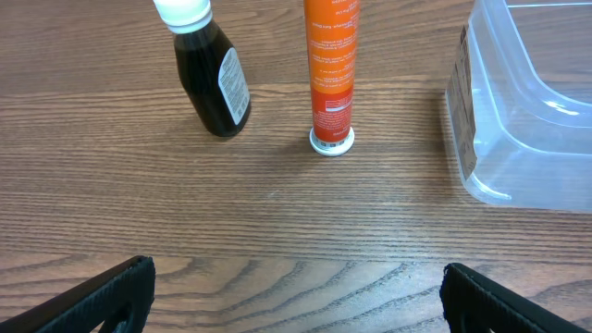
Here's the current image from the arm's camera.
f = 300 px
**Which way, left or right, should the view swing so the shot moves off the orange tube and onto the white cap @ column 181, row 18?**
left

**Would telling the robot to swing its gripper rightward in the camera frame send it toward it or away from it, with respect to the white cap @ column 181, row 18?**
away from it

